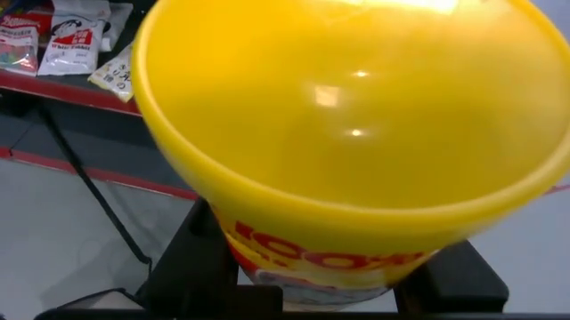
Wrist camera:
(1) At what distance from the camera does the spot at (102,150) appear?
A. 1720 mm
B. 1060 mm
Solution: B
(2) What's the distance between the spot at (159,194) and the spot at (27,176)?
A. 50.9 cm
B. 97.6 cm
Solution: A
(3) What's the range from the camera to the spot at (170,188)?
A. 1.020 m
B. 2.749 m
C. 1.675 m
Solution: A
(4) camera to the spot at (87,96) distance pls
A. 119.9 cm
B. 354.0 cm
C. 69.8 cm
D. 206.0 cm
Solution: C
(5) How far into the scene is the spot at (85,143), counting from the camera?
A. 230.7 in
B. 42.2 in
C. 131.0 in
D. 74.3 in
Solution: B
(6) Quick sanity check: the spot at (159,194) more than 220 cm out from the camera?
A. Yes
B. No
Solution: B
